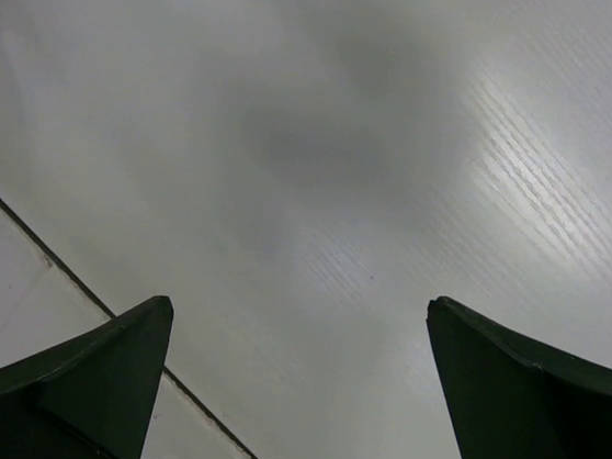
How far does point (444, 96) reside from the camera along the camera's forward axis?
0.26m

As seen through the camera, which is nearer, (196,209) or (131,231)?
(196,209)

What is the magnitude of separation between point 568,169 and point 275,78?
18.5 cm

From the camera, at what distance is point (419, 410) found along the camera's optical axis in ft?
1.05

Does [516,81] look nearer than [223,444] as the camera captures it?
Yes

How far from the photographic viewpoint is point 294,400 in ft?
1.15

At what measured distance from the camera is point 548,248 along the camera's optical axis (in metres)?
0.27

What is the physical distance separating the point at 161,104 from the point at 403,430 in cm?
30.3

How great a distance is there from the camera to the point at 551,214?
10.19 inches

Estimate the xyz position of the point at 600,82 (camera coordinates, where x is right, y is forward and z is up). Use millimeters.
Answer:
(160, 233, 79)

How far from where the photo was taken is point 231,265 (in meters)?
0.33

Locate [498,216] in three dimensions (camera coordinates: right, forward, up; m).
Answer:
(0.119, 0.267, 0.008)

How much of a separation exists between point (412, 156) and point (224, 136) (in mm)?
128

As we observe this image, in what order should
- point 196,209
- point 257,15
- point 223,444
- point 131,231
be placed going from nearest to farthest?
1. point 257,15
2. point 196,209
3. point 131,231
4. point 223,444

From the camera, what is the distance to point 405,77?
25.8 cm

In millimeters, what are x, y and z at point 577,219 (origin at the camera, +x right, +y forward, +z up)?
(162, 255, 6)

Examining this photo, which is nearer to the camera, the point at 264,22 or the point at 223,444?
the point at 264,22

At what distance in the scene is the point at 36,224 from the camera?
36.7cm

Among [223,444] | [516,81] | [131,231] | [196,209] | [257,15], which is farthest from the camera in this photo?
[223,444]

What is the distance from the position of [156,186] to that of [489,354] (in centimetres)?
28.1

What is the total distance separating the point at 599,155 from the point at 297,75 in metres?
0.18

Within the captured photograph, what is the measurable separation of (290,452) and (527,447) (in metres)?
0.33

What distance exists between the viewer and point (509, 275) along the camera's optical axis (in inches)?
10.83
